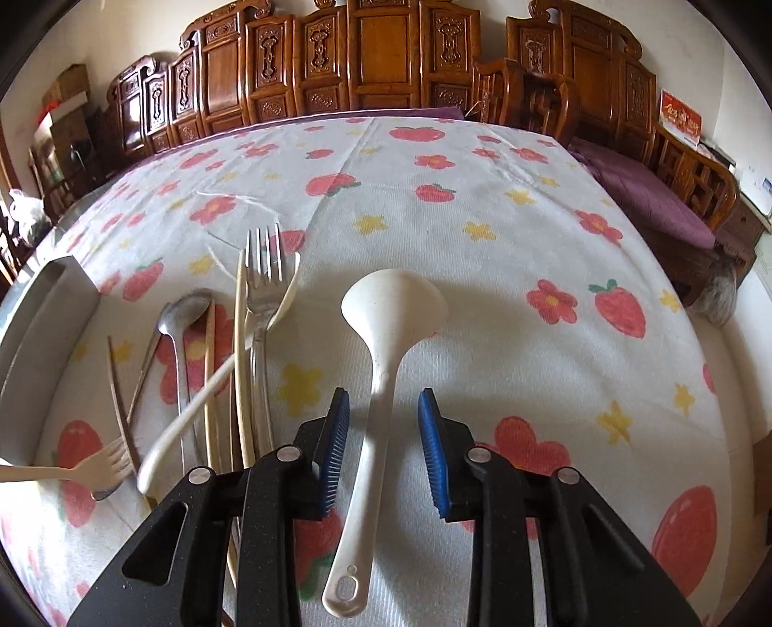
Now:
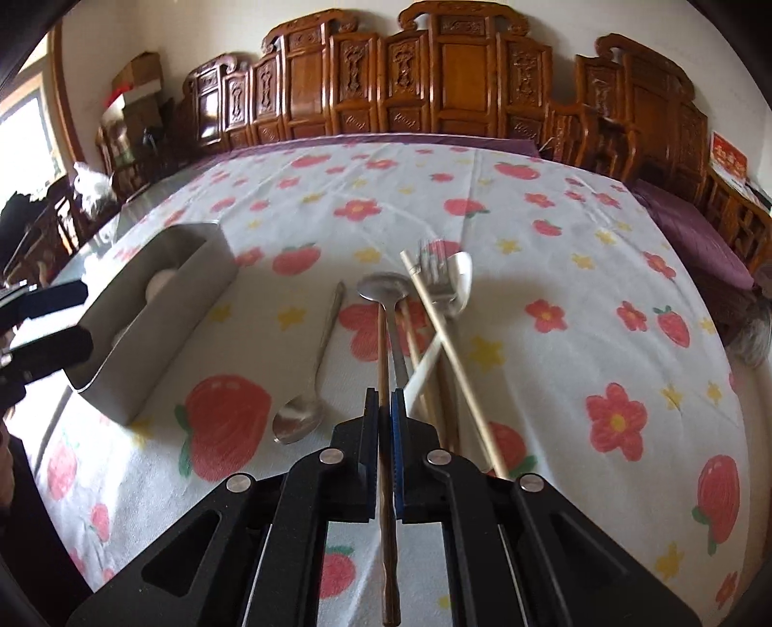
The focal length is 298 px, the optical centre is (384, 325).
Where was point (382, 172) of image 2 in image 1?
[258, 159]
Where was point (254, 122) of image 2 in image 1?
[173, 122]
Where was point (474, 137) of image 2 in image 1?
[392, 109]
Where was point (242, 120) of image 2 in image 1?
[162, 122]
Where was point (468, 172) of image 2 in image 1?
[353, 144]
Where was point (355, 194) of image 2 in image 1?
[219, 191]
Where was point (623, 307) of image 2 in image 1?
[538, 289]
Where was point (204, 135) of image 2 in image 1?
[128, 142]
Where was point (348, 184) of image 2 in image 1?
[217, 180]
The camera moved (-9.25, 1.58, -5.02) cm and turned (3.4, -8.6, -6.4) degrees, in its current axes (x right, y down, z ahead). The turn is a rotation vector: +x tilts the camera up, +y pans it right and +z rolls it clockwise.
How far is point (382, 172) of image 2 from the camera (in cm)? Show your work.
Match in image 1: (258, 159)
Lens distortion: too large to triangulate
Estimated depth: about 41.6 cm
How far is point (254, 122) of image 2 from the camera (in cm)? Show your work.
Match in image 1: (173, 122)
Lens distortion: too large to triangulate
Estimated depth: about 117.4 cm
